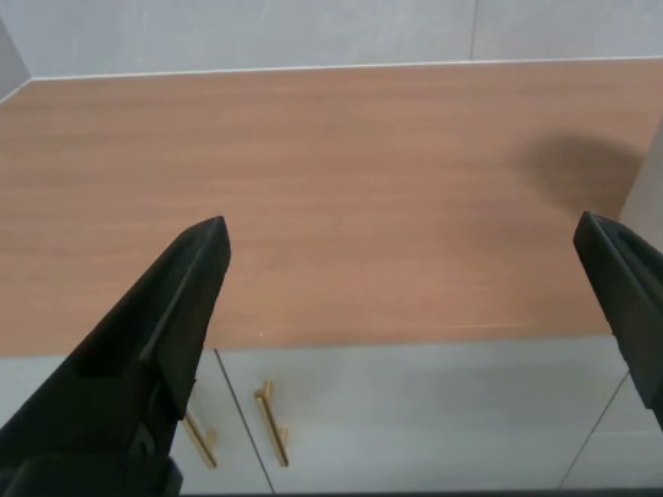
How far into the scene is pixel <176, 218>, counting from the camera?
a. 115.8 cm b. 52.7 cm c. 254.3 cm
b
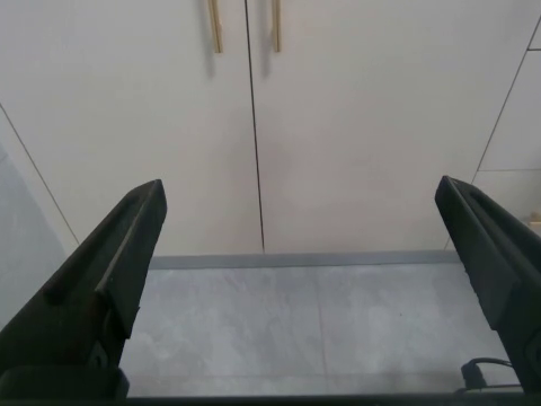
How far into the scene is pixel <2, 173>, counting from the camera?
a. 62.5 cm b. 29.5 cm c. 13.9 cm
a
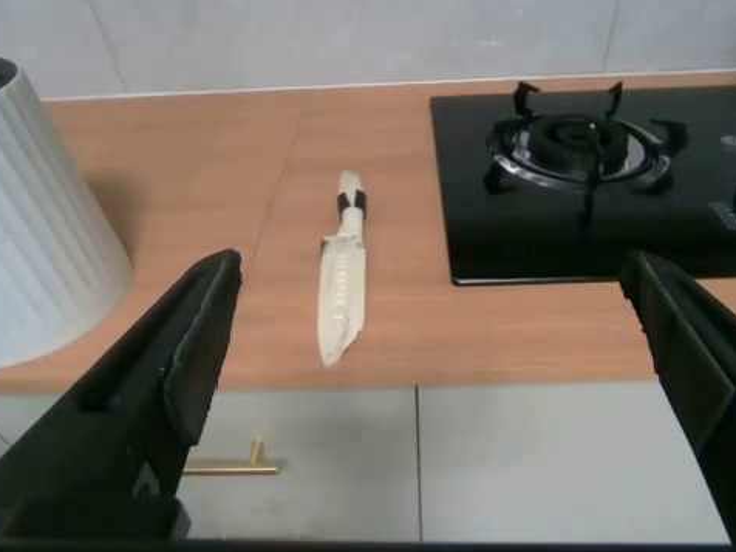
How far into the scene is pixel <518, 232>, counting from the camera?
a. 73.2 cm b. 49.5 cm
b
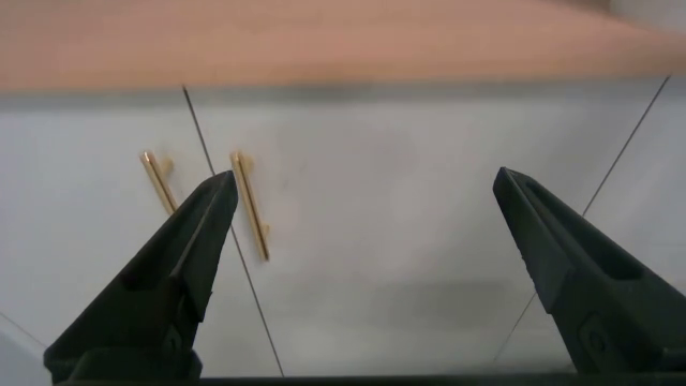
How far into the scene is pixel <541, 83>, counting from the camera?
a. 52.8 cm b. 27.7 cm c. 100.6 cm
b
